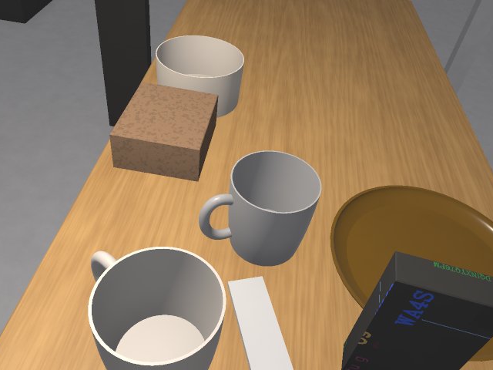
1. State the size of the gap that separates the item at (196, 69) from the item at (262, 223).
171mm
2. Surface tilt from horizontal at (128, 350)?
0°
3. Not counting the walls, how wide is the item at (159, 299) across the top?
84mm
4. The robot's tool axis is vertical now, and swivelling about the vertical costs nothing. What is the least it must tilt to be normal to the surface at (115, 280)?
89°
